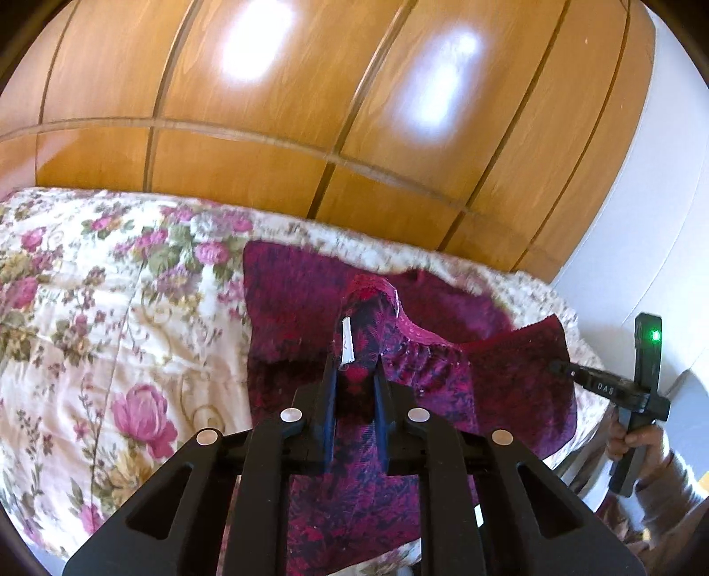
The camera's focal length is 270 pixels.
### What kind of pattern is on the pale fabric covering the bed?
Pink flowers with green leaves

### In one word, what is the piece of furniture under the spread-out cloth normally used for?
Sleeping

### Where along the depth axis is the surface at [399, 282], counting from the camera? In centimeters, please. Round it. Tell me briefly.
Somewhere near 38 centimetres.

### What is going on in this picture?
Black grippers are handling a dark red garment laid out on a patterned bedspread, with a person's hand holding one of the grippers at the right.

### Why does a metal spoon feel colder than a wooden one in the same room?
Metal conducts heat away from your hand faster than wood does.

